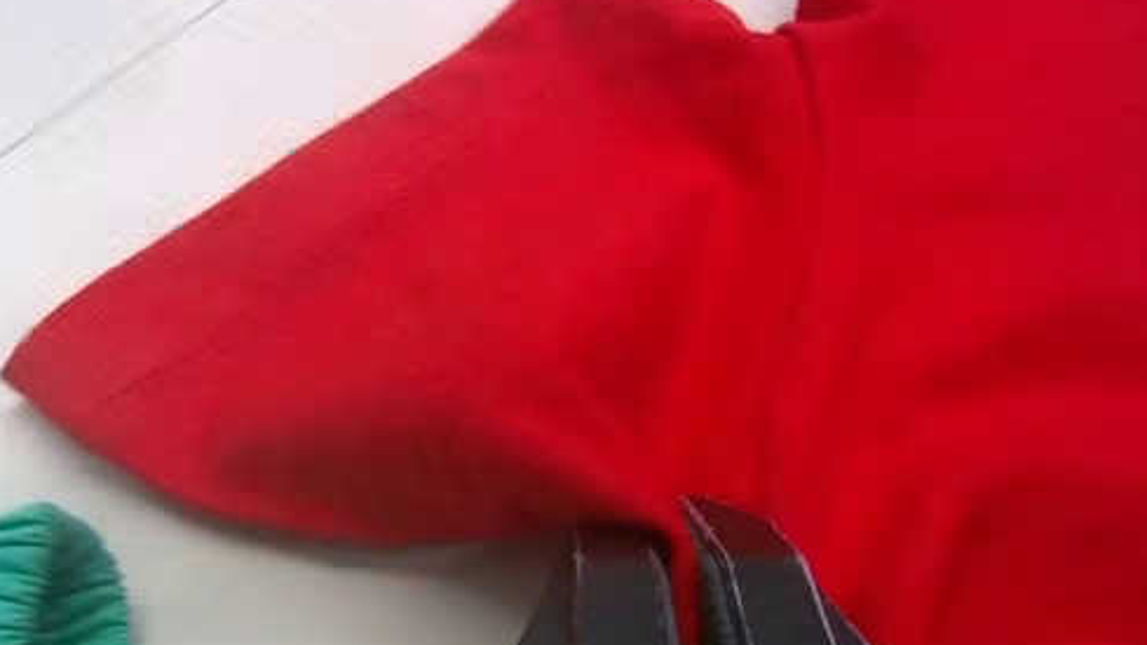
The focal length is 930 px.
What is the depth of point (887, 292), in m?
0.118
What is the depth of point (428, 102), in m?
0.145
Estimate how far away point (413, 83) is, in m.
0.152
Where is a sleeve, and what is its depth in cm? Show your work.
Location: (413, 245)
Opposite edges: (219, 513), (809, 100)
Size in the image = √((809 - 219)² + (513 - 100)²) = 720 px
True size ≈ 10.1 cm
Distance from the camera = focal length · true size / size in the image = 930 · 10.1 / 720 = 13.0 cm
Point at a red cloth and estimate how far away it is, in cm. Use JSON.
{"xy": [920, 273], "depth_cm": 12.0}
